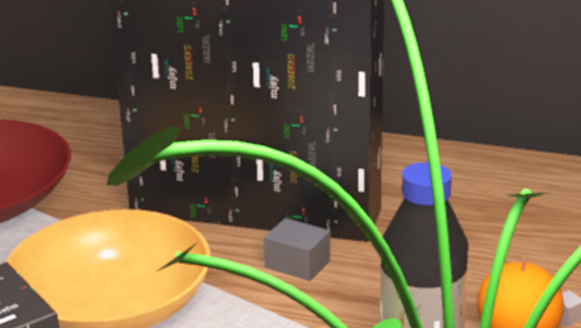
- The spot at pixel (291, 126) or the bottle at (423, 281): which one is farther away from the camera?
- the spot at pixel (291, 126)
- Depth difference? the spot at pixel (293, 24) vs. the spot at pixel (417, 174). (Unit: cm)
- 16.7 cm
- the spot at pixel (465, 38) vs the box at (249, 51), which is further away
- the spot at pixel (465, 38)
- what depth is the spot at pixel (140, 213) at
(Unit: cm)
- 91.3 cm
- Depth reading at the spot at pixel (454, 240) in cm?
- 70.6 cm
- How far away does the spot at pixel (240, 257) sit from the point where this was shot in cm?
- 92.6 cm
